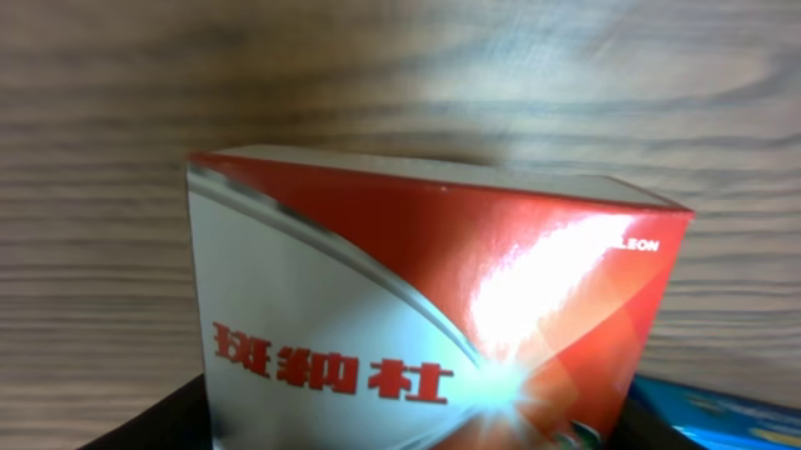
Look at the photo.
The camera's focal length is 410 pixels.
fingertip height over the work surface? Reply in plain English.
The drop is 1.6 inches.
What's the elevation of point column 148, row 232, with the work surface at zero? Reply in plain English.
It's 0.0 inches up.
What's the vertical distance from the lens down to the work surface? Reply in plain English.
The camera is at 4.8 inches.
